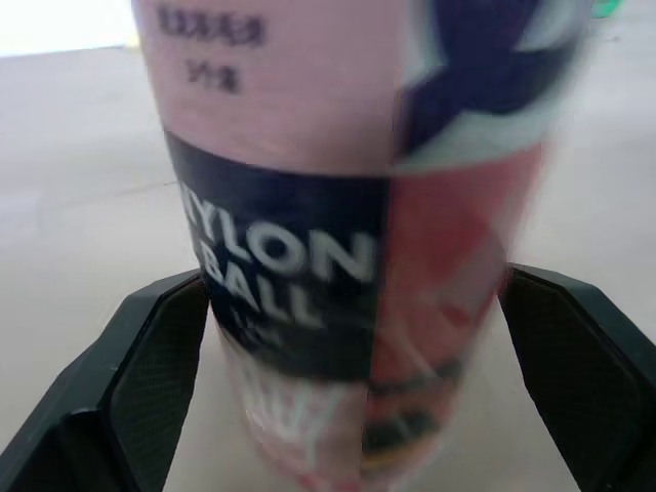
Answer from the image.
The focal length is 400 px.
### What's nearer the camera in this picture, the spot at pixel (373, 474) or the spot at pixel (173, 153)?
the spot at pixel (173, 153)

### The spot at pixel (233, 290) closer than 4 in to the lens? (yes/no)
yes

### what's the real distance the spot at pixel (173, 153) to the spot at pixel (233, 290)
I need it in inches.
roughly 1 in

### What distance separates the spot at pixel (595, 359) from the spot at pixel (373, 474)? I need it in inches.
roughly 2 in

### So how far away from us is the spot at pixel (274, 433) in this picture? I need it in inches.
roughly 3 in

